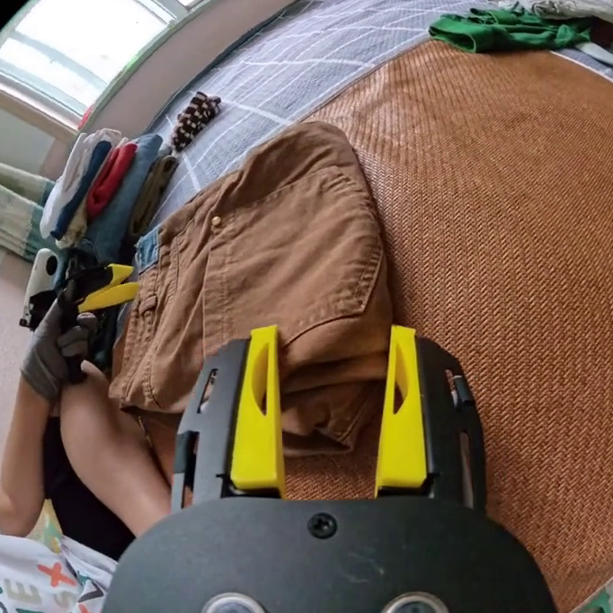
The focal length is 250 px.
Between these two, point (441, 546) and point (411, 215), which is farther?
point (411, 215)

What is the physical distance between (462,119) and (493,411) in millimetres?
298

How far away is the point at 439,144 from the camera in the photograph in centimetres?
21.2

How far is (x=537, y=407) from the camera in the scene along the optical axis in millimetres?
112

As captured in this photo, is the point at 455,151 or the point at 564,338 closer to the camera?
the point at 564,338

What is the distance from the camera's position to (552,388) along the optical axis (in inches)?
4.32

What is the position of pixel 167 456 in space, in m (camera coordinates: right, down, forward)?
(-0.201, 0.198, 0.287)

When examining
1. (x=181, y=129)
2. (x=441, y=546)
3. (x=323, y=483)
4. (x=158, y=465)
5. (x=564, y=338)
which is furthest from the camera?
(x=181, y=129)

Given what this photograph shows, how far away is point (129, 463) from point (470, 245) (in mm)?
467

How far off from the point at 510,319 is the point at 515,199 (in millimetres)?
107

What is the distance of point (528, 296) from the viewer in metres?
0.135

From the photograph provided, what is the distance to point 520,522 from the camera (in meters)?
0.086

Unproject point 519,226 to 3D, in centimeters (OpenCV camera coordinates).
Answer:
(16.4, -6.8, 15.0)

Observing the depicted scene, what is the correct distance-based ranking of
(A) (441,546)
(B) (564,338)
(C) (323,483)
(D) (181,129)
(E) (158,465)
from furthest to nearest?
1. (D) (181,129)
2. (E) (158,465)
3. (C) (323,483)
4. (B) (564,338)
5. (A) (441,546)

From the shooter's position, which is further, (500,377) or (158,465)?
(158,465)

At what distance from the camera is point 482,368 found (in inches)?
5.50

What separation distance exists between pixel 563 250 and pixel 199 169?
2.072ft

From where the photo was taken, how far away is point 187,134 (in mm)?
620

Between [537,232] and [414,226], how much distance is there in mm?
104

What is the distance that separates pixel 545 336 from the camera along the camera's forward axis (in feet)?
0.400

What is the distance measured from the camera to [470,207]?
6.86 inches

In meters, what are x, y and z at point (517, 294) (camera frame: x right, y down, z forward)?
(0.147, -0.013, 0.139)

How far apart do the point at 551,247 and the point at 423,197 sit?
0.382 ft
